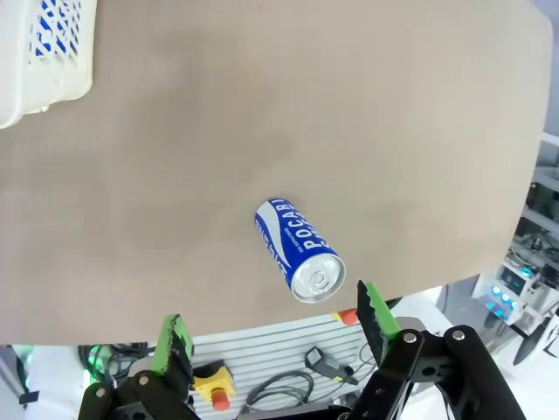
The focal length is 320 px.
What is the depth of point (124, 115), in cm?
28.0
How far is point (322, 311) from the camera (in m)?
0.48
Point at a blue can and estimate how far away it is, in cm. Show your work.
Pixel: (298, 250)
Edges: (277, 262), (319, 234)
Apparent size = sqrt((319 - 277)**2 + (262 - 234)**2) = 50 px
True size ~ 4.6 cm
Depth = focal length * true size / apparent size = 320 * 4.6 / 50 = 29.4 cm
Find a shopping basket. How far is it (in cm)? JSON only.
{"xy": [44, 52], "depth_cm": 14.0}
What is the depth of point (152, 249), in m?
0.35
